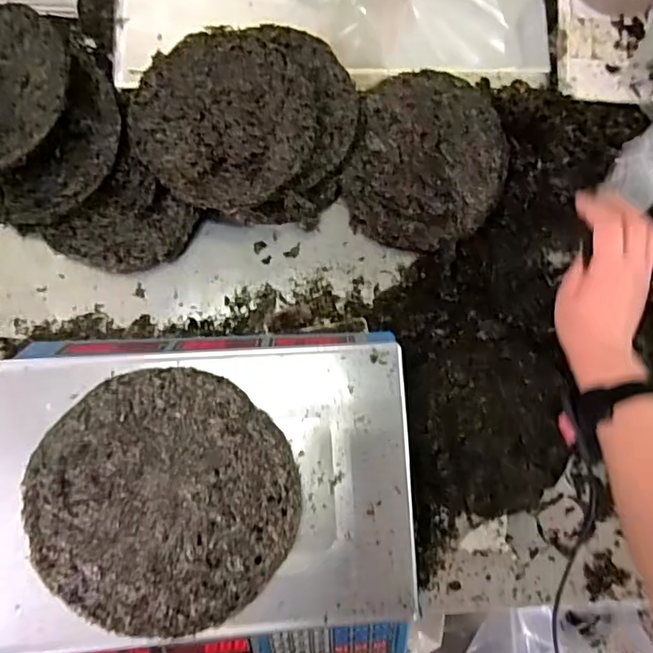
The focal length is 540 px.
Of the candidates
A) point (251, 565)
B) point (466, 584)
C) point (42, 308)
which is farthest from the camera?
point (42, 308)

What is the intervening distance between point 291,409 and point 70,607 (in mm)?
222

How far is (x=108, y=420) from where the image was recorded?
0.432 meters

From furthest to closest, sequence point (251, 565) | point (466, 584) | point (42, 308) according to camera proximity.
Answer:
point (42, 308) → point (466, 584) → point (251, 565)

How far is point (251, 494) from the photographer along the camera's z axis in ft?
1.386

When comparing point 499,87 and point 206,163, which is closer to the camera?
point 206,163

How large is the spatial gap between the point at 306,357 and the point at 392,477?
0.124m

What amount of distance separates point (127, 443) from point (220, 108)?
1.231 feet

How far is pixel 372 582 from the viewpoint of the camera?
0.426m

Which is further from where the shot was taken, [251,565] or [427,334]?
[427,334]

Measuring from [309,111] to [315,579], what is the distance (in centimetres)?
47.9

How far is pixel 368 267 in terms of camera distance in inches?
26.27

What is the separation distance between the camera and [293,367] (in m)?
0.456

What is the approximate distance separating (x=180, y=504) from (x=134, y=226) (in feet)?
1.174

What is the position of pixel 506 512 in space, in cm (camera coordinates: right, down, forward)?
(21.3, 22.0, 61.2)

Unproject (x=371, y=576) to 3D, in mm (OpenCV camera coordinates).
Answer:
(37, 204, 426)

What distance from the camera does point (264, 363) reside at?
0.457 meters

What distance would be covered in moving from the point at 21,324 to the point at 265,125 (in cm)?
36.1

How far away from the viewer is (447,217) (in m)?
0.642

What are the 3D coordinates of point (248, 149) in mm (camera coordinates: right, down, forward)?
(-81, -188, 611)

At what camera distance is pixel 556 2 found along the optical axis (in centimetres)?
72.1

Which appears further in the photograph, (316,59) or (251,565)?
(316,59)

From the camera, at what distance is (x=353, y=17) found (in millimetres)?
756
